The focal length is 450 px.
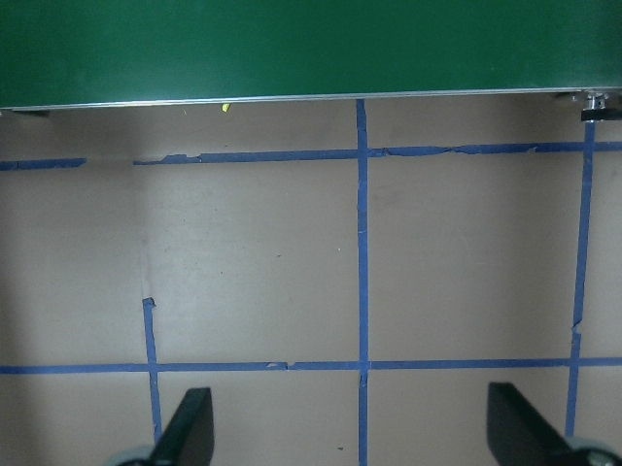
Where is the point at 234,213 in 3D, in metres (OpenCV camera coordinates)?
(-0.089, -0.021, 0.497)

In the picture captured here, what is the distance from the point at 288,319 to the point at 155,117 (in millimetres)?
266

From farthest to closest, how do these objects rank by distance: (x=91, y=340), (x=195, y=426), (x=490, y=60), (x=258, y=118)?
(x=91, y=340)
(x=258, y=118)
(x=490, y=60)
(x=195, y=426)

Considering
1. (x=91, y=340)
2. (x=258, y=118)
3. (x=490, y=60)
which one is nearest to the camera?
(x=490, y=60)

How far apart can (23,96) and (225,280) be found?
0.26m

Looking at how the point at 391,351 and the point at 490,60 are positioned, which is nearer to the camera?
the point at 490,60

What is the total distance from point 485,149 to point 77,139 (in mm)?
441

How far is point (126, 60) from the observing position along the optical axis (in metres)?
0.40

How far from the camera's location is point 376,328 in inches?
20.16

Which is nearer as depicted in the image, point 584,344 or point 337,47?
point 337,47

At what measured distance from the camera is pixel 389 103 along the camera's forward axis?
0.47 meters

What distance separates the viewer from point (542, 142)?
1.560 feet

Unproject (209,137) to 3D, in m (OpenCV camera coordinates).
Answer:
(-0.114, -0.103, 0.486)

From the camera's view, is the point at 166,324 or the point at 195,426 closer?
the point at 195,426

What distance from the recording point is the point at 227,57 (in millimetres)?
401

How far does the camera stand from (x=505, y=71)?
39.5 centimetres

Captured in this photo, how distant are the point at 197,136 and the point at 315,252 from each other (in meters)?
0.18

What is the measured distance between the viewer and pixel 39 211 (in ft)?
1.65

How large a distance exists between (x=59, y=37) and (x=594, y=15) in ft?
1.55

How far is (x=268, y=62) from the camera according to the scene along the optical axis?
0.40 m

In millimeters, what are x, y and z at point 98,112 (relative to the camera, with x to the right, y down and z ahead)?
(-234, -130, 485)

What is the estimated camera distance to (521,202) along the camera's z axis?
0.49 meters

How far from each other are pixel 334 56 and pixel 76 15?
0.23 m
